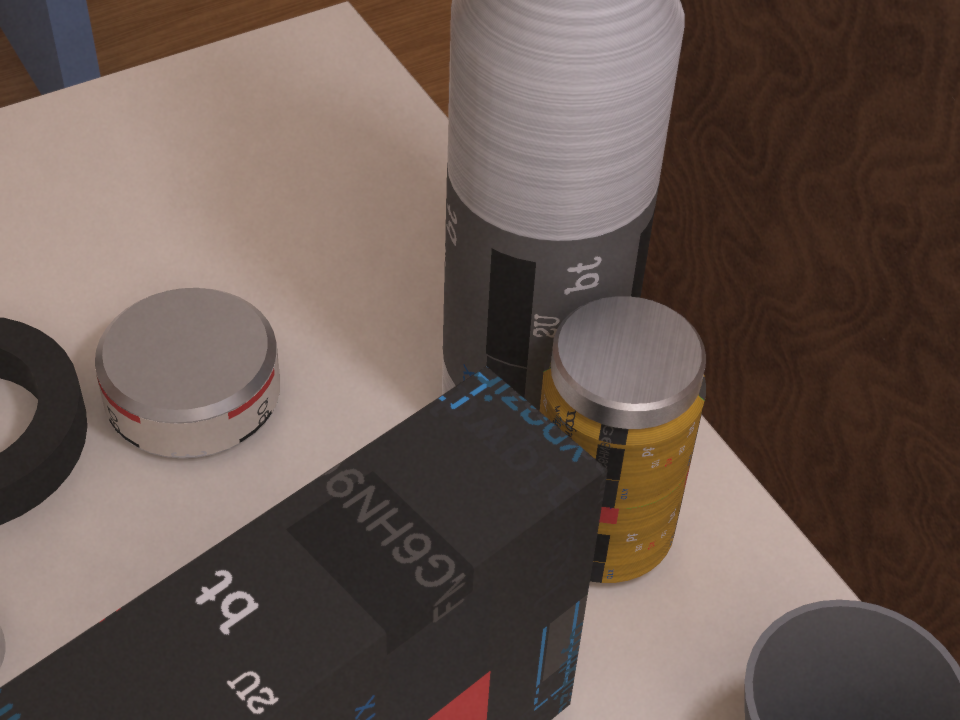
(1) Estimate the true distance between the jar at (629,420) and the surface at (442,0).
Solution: approx. 177.3 cm
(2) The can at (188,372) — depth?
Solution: approx. 71.3 cm
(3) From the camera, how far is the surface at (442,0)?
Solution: approx. 227.7 cm
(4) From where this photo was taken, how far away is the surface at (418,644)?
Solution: approx. 49.9 cm
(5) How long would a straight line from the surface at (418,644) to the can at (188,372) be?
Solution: approx. 25.8 cm
